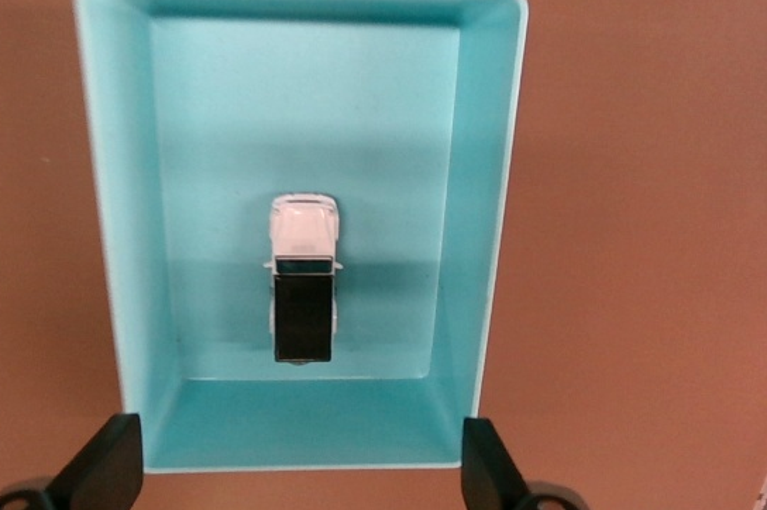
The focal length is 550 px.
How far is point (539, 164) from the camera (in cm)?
42.5
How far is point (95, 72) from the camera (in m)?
0.296
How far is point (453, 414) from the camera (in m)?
0.412
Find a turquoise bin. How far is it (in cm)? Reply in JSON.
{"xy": [241, 90], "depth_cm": 39.4}
